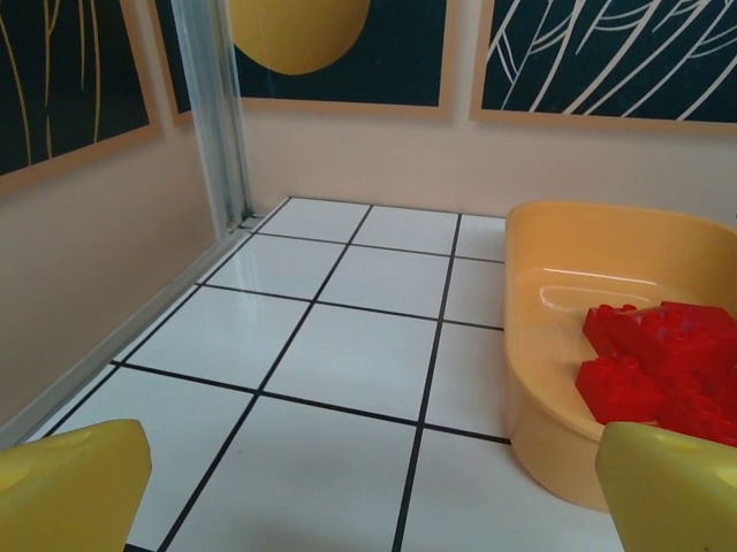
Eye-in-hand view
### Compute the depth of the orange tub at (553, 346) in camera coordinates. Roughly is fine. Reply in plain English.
Roughly 31 centimeters from the viewpoint.

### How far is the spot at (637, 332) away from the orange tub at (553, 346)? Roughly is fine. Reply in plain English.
5 centimeters or so.

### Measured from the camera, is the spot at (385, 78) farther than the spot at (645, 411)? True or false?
true

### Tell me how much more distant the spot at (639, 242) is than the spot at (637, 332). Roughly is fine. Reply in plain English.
Something like 9 centimeters.

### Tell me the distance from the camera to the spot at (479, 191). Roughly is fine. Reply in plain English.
It's 48 centimeters away.

